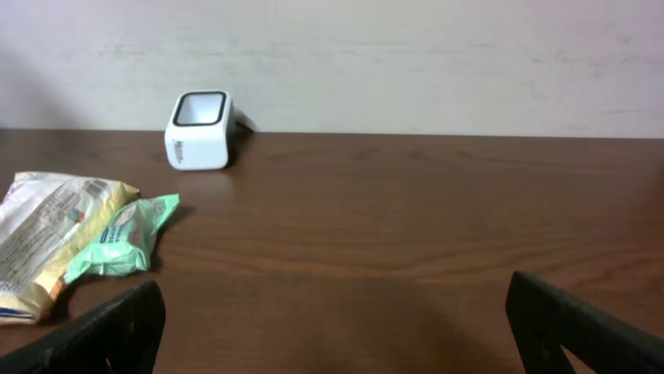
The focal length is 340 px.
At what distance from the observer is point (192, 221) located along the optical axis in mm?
393

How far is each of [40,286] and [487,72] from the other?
0.619 metres

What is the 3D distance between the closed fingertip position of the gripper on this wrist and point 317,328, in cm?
19.3

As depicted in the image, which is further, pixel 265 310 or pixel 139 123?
pixel 139 123

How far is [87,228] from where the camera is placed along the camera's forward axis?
34.6cm

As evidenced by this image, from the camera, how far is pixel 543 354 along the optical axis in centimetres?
8.1

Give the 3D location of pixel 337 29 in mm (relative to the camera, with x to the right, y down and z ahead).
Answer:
(14, -242, 521)

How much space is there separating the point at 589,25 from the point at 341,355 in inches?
22.46

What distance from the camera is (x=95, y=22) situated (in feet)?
1.785

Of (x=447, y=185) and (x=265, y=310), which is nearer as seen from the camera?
(x=265, y=310)

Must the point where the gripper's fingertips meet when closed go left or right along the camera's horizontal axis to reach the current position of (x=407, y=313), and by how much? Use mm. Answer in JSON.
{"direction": "right", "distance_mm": 66}

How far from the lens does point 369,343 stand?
259 millimetres

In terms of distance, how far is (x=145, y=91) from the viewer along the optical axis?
0.598 m

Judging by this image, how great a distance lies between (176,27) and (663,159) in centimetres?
77.5

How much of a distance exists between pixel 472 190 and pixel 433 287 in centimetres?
18.3

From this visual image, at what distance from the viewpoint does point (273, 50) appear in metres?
0.544

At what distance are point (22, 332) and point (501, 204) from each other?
48.9cm

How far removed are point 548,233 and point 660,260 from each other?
0.095 meters

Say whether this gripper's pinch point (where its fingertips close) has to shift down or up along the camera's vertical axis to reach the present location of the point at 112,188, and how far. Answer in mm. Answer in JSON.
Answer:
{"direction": "up", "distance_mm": 31}

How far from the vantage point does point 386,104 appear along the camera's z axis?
1.883 ft

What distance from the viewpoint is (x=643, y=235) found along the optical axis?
1.172 ft

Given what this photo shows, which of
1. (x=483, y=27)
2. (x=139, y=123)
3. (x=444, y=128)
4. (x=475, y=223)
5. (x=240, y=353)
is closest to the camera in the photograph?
(x=240, y=353)

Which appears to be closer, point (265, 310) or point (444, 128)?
point (265, 310)

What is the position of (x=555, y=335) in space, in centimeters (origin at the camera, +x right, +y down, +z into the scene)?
(5.1, 3.4, 7.5)

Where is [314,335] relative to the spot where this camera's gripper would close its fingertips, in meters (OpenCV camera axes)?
(-0.011, 0.083, 0.171)

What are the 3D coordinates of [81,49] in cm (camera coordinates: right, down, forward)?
(-42.1, -23.2, 56.8)

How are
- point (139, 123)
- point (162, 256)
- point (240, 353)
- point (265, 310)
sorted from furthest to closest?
point (139, 123) > point (162, 256) > point (265, 310) > point (240, 353)
